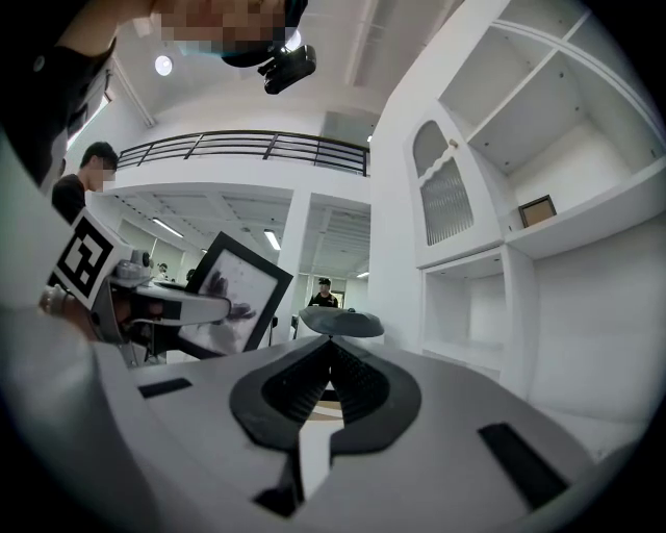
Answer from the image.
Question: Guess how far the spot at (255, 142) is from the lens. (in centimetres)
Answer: Approx. 205.1cm

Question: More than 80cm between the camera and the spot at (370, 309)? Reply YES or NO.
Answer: YES

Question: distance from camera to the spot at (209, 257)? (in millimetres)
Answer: Approx. 158mm

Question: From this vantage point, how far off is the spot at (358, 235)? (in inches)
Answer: Approx. 130.3in

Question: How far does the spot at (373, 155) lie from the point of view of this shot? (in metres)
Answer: Approx. 2.093m

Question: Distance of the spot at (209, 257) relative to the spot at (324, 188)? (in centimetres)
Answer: Approx. 189.8cm

